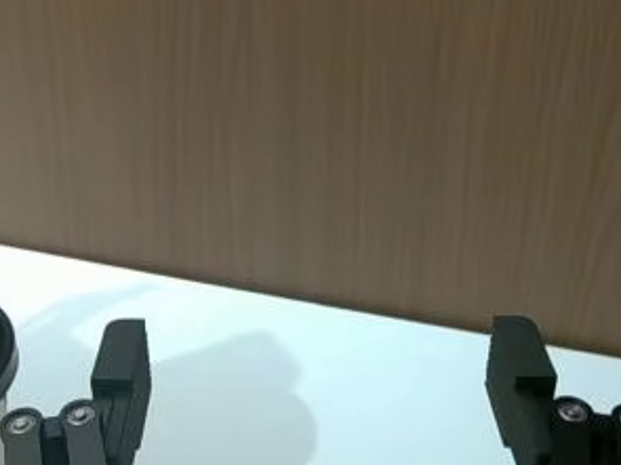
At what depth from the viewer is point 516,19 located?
1.240 ft

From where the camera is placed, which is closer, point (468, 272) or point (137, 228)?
point (468, 272)

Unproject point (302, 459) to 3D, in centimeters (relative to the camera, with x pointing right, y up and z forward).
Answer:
(-0.4, -9.6, 36.0)

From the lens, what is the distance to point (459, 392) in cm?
40.6

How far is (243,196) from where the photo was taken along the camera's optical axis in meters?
0.461

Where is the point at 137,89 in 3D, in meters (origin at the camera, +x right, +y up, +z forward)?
(-0.096, 0.079, 0.450)

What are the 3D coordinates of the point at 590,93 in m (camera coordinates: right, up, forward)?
(0.129, 0.065, 0.384)

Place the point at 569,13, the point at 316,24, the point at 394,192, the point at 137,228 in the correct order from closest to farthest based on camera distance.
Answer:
1. the point at 569,13
2. the point at 316,24
3. the point at 394,192
4. the point at 137,228

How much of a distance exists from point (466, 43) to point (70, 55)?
0.218 metres

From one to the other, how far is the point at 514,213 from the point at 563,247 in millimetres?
29

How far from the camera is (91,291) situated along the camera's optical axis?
478 mm

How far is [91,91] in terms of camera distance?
45.8 centimetres

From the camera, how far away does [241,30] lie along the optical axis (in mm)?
417

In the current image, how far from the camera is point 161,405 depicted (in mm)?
389

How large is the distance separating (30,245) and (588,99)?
34.3cm

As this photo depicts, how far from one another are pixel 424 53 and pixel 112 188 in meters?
0.202

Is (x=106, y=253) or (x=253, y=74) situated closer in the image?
(x=253, y=74)

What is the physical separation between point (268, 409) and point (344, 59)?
172mm

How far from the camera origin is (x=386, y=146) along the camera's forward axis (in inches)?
16.71

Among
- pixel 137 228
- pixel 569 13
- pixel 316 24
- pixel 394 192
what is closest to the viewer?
pixel 569 13

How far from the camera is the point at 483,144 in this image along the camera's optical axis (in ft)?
1.343

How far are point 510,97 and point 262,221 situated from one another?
15.3cm

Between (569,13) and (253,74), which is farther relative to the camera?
(253,74)
